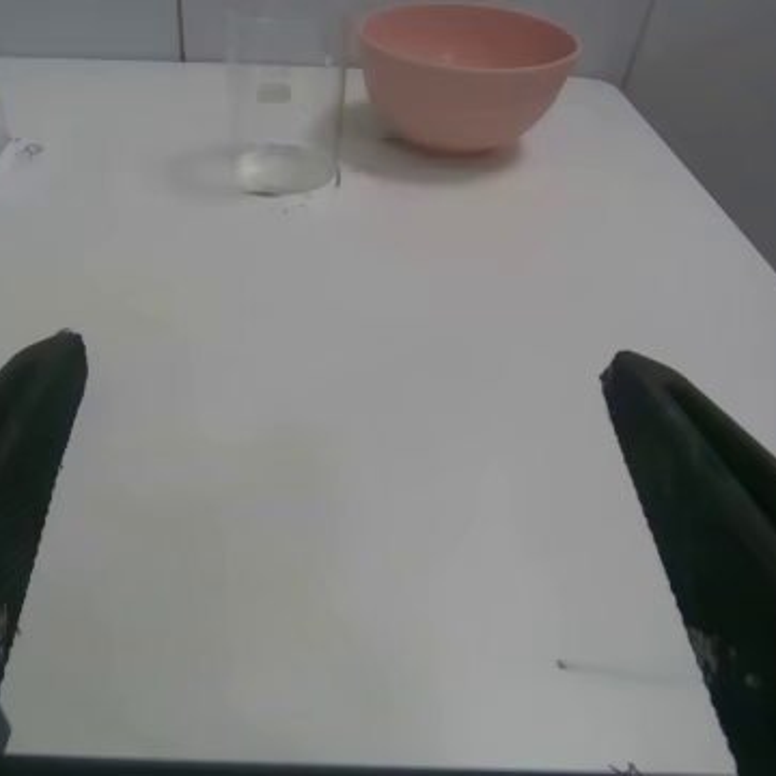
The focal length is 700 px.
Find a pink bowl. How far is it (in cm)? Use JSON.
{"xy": [494, 46], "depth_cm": 52.3}
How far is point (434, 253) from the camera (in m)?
0.401
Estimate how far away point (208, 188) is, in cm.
45.2
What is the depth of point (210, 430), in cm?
29.5
